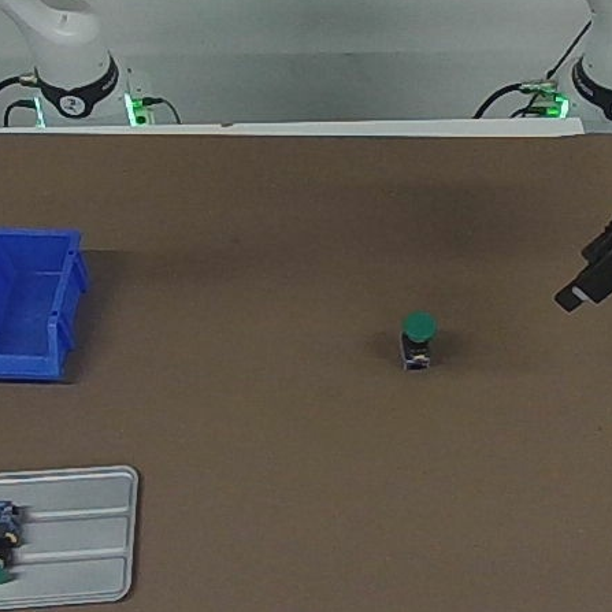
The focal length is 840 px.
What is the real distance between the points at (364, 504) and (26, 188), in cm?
65.1
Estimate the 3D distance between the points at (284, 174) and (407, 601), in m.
0.611
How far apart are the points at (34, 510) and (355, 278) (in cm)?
46.9
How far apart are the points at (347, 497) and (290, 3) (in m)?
1.210
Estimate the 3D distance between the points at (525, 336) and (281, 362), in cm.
30.3
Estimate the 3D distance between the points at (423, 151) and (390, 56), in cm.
76.7
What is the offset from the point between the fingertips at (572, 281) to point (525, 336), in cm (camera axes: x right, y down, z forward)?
-1.0, 6.4, 18.1
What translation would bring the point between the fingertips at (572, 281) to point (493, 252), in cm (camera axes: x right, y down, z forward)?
-3.6, -4.3, 25.5
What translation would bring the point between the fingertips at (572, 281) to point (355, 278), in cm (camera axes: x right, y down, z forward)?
-21.9, -0.8, 23.1
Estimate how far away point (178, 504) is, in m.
0.909
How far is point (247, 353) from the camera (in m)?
1.020
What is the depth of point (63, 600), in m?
0.846
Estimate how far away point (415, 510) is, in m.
0.910
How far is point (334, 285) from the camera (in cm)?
108.2
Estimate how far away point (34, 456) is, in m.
0.938
